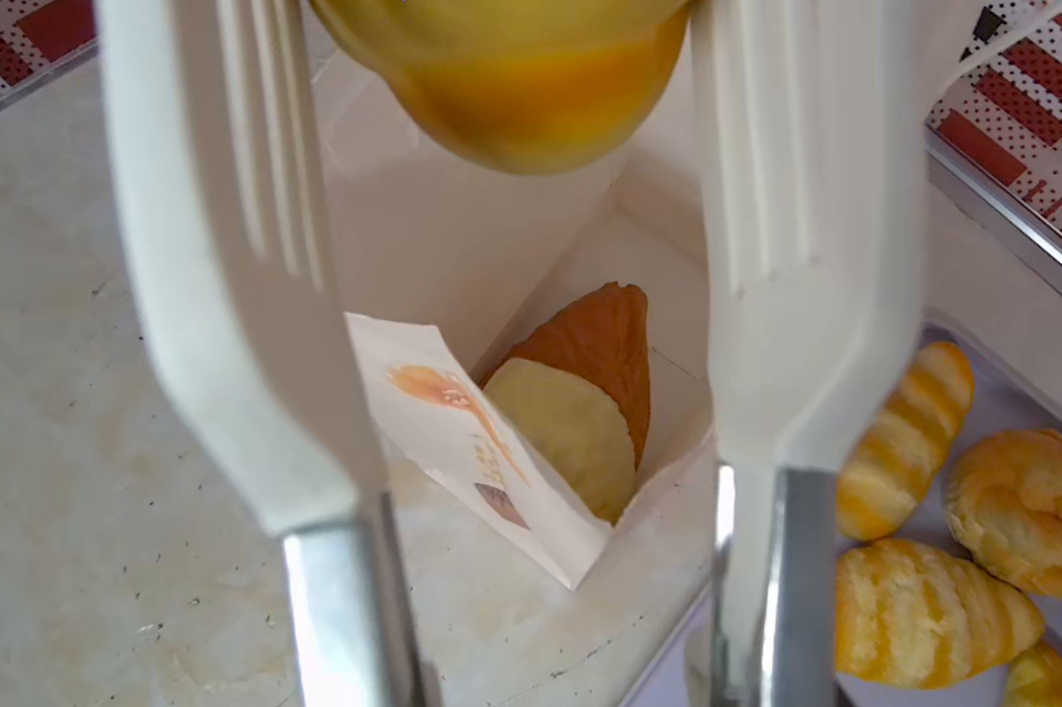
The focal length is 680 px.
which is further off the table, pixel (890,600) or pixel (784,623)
Pixel (784,623)

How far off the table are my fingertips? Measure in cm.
30.2 centimetres

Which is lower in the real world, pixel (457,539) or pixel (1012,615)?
Pixel (457,539)

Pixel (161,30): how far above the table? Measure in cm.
36.9 centimetres

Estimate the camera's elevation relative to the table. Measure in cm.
40.8 centimetres

